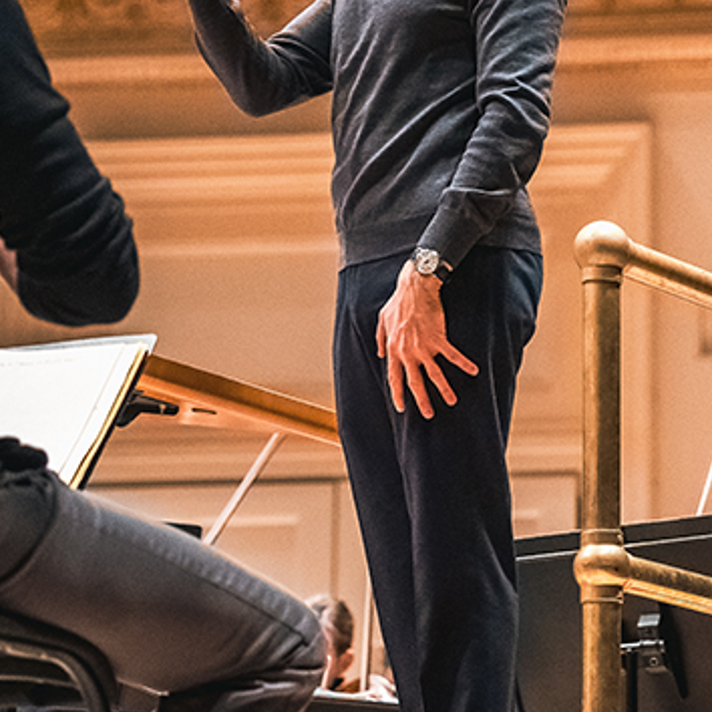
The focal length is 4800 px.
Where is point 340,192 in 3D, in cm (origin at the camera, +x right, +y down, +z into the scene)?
(-2, -18, 537)

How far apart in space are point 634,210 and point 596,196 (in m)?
0.14

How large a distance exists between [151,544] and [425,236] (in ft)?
4.31

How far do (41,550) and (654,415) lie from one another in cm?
877

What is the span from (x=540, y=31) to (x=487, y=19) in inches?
3.0

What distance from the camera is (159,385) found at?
18.3ft

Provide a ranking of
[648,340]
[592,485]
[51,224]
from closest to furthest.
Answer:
[51,224] → [592,485] → [648,340]

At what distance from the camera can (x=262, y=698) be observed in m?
3.86

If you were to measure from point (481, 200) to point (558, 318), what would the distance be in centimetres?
760

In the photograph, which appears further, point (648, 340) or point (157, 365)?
point (648, 340)

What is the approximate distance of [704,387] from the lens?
40.4ft

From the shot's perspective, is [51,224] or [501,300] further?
[501,300]

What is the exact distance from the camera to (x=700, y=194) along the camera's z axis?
40.9 feet

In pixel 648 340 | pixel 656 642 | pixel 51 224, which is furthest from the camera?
pixel 648 340

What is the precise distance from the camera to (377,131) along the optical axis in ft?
17.4

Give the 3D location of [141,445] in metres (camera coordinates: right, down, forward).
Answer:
(-0.57, 0.24, 12.84)

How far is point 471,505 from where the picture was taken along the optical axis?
5.00 meters

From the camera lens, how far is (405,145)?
5251mm

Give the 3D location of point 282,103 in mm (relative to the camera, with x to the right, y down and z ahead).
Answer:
(-87, -299, 5697)

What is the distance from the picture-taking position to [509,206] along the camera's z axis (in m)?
5.13

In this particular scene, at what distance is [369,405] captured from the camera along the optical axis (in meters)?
5.20

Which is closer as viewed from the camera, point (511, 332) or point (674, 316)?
point (511, 332)

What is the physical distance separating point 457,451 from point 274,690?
1.17 m
